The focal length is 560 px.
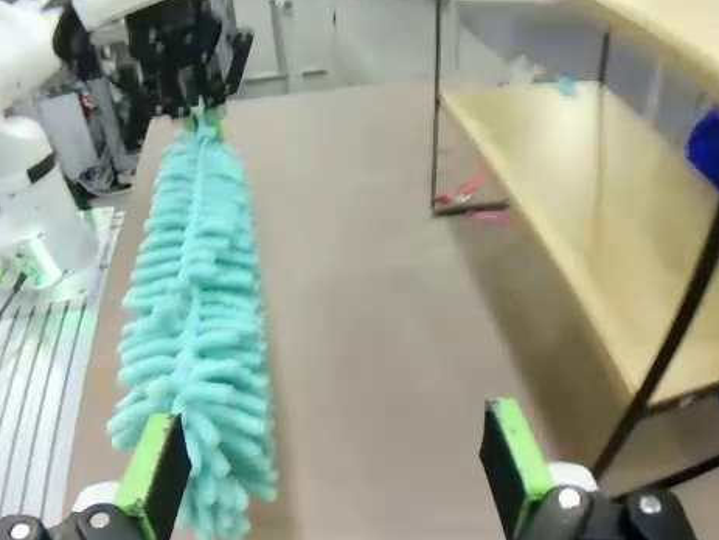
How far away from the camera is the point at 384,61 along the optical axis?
331.3cm

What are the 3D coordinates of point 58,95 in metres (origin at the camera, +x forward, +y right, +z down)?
(2.083, -1.287, -0.755)

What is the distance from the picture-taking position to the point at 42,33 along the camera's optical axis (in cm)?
63.8

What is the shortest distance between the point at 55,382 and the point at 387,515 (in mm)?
507

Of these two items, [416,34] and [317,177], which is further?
[416,34]

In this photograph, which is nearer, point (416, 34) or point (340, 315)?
point (340, 315)

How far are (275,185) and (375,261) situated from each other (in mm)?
204

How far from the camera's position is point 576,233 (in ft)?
1.273

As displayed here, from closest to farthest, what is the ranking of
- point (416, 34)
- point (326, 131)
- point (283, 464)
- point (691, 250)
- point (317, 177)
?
1. point (691, 250)
2. point (283, 464)
3. point (317, 177)
4. point (326, 131)
5. point (416, 34)

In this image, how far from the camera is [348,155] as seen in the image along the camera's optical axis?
2.574 ft

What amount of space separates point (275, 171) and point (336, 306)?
0.910 ft

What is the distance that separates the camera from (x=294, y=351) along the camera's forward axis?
1.719 ft

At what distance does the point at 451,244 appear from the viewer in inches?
24.86

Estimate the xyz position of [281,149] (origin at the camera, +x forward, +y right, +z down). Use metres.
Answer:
(0.809, -0.114, -0.178)

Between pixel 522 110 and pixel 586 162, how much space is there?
10.5 centimetres

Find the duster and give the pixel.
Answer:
(194, 321)

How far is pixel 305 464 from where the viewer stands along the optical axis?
1.424 feet

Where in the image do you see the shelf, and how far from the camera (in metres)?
[590, 182], 0.436 metres

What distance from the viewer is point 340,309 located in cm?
56.3
